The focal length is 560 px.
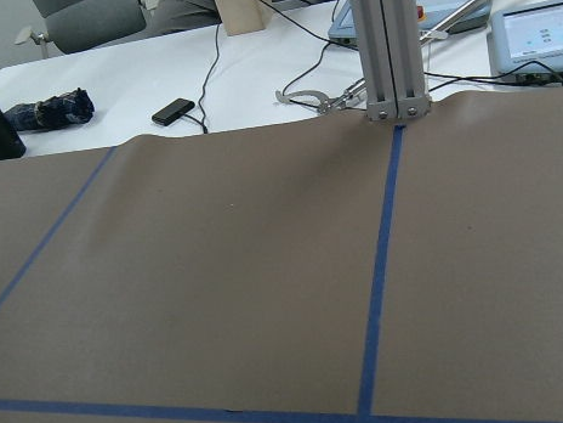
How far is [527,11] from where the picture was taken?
0.920m

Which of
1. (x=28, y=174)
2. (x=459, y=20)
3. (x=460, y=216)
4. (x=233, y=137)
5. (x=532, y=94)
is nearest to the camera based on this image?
(x=460, y=216)

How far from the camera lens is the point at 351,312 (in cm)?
44.4

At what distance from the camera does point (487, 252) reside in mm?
452

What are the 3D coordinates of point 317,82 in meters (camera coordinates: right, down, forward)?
(0.063, -0.226, 0.993)

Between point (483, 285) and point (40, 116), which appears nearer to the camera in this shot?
point (483, 285)

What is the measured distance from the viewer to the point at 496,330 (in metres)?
0.393

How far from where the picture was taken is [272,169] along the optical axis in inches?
25.05

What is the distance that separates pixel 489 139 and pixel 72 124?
2.813 ft

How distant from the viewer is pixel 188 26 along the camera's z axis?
4.699 ft

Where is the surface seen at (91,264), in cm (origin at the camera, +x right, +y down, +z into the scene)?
(-20.1, 5.6, 59.8)

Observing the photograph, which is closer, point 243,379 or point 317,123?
point 243,379

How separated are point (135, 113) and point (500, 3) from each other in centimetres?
70.8

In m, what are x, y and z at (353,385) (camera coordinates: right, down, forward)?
(0.051, 0.124, 0.392)

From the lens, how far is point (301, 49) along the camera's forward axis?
43.72 inches

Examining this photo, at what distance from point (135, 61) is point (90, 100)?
216 mm

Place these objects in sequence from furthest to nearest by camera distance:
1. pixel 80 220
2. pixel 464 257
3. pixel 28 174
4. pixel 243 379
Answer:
pixel 28 174, pixel 80 220, pixel 464 257, pixel 243 379

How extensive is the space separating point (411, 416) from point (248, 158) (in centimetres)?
38.7

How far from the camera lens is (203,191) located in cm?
64.3

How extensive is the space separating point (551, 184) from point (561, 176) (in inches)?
0.53

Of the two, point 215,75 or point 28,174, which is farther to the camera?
point 215,75

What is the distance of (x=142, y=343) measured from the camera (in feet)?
1.596

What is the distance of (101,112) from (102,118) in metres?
0.030
